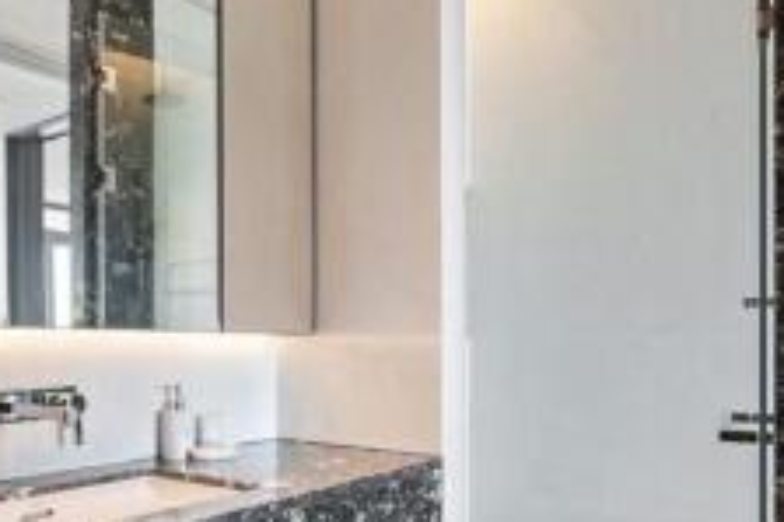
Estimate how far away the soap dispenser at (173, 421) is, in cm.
186.7
